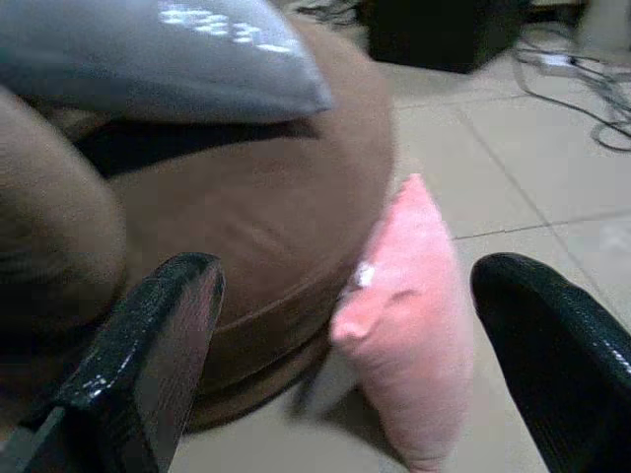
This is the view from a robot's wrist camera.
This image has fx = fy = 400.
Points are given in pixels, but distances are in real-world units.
The spot at pixel column 236, row 177 and the spot at pixel column 139, row 86 are 140 mm apart.
The spot at pixel column 486, row 313 and the spot at pixel column 327, row 372 are 693 mm apart.
The spot at pixel column 284, row 65 and the spot at pixel column 378, row 326 are 310 mm apart.
Relative to the camera, the spot at pixel column 82, row 267 sits at a depth of 342 mm.
The depth of the spot at pixel column 139, row 86 is 402 mm.
Depth-wise, of the spot at pixel column 327, row 372 and the spot at pixel column 378, row 326, the nearer is the spot at pixel column 378, row 326.
Looking through the camera, the spot at pixel column 486, row 313 is about 96 mm away.
The scene depth at the spot at pixel column 236, row 177 is 487 mm.
